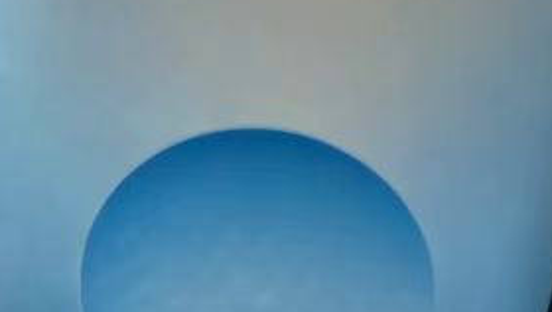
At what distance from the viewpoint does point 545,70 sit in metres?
0.073

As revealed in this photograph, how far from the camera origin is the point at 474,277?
7.9 cm

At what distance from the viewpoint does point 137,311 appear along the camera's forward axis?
0.080 m

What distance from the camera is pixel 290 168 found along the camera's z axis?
76 millimetres

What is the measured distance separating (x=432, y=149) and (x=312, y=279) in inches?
0.84

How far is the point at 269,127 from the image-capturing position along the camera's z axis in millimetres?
74

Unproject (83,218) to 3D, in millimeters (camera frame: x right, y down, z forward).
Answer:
(-23, 8, 77)

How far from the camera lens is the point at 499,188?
76 mm

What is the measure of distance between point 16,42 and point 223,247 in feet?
0.109

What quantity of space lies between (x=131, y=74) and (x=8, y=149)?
0.017m

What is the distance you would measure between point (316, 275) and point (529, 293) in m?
0.027

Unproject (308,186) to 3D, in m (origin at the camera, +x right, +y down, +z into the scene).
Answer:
(0.004, 0.004, 0.076)

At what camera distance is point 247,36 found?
2.83 inches

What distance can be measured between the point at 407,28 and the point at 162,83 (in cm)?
2.7

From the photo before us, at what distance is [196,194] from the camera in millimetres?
76

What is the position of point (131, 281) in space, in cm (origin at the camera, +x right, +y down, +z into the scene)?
(-1.8, 1.6, 7.9)

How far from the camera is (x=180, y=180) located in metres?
0.076

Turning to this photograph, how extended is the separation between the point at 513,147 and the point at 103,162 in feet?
0.156
